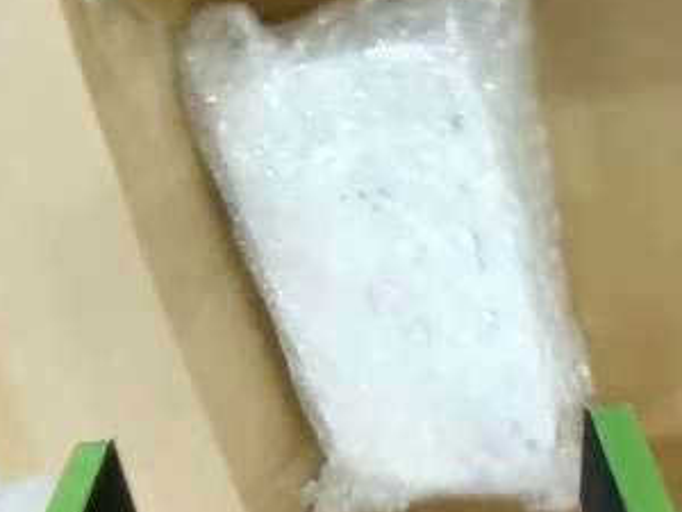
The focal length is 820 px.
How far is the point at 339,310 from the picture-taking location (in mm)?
221

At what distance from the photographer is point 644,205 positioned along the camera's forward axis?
0.239 metres

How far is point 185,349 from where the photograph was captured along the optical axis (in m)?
0.209

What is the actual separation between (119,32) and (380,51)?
60 millimetres

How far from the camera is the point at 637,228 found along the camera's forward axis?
0.243m

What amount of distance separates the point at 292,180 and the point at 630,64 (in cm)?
10.1

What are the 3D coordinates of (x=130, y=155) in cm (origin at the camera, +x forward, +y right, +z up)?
(18.8, -4.9, 2.3)

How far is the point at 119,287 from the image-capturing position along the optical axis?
204mm

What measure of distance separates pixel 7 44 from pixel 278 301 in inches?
3.89

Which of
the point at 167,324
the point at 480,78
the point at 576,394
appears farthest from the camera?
the point at 576,394

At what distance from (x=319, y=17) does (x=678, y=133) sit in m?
0.111

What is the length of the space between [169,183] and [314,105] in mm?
42

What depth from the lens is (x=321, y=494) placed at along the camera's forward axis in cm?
25.8

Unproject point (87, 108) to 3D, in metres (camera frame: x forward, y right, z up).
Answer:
(0.176, -0.057, 0.033)

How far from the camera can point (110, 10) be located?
177 millimetres

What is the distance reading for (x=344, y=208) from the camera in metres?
0.205

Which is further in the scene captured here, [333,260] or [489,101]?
[333,260]

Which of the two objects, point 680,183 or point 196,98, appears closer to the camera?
point 196,98

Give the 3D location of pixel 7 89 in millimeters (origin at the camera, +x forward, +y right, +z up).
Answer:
(188, -82, 40)

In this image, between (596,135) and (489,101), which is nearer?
(489,101)

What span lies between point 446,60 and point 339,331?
81 mm

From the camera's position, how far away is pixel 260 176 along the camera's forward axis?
0.206m

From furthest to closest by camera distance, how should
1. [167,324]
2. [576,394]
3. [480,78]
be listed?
1. [576,394]
2. [167,324]
3. [480,78]
